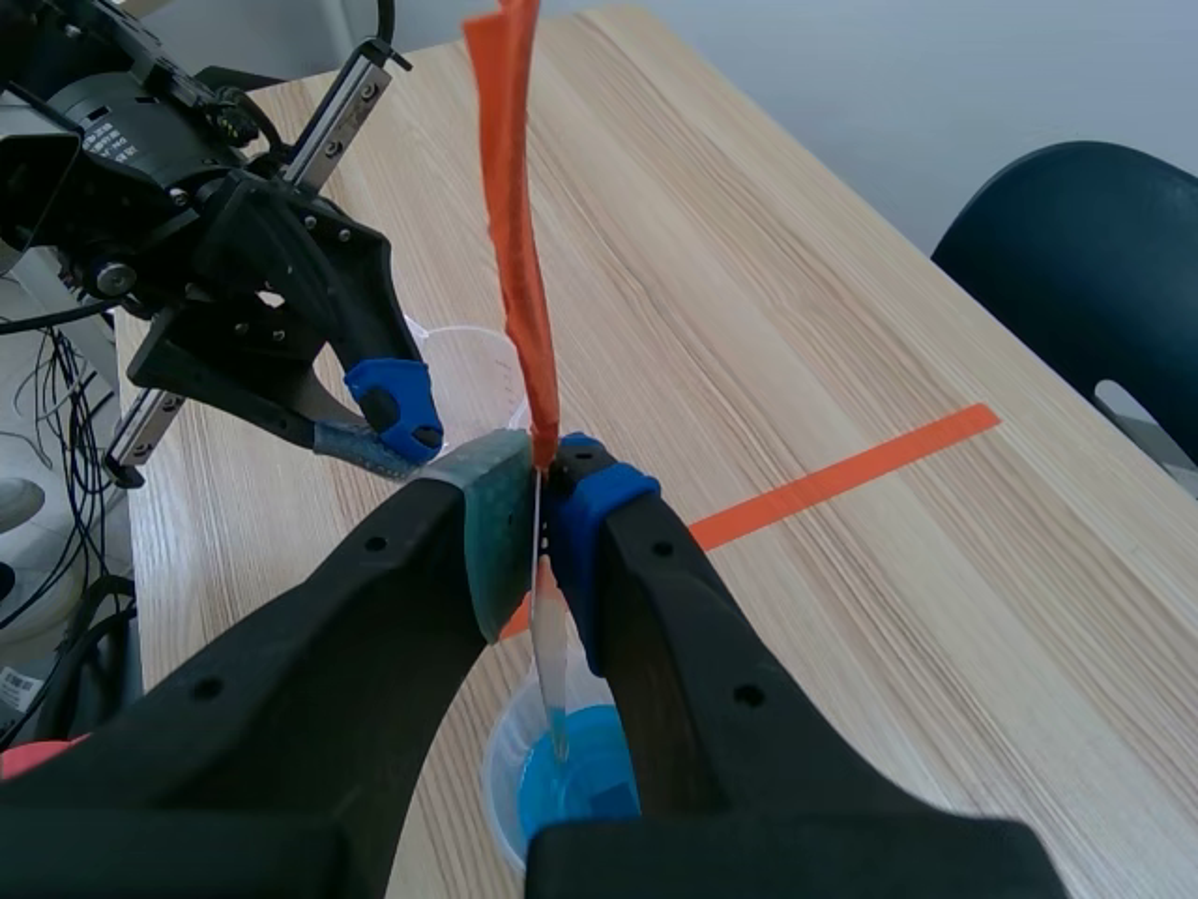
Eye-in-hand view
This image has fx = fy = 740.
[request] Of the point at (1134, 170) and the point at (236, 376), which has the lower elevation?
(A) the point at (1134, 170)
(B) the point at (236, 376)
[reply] (A) the point at (1134, 170)
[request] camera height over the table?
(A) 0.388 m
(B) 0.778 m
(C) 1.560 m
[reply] (A) 0.388 m
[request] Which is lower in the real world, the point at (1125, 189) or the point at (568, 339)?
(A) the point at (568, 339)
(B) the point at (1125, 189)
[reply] (A) the point at (568, 339)
